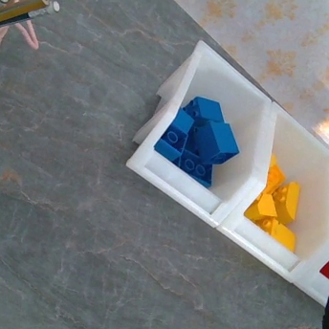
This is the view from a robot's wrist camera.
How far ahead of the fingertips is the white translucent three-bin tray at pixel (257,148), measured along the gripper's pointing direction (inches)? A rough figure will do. Approx. 12in.
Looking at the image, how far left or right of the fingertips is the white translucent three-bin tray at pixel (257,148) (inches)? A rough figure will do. 5in to the right.
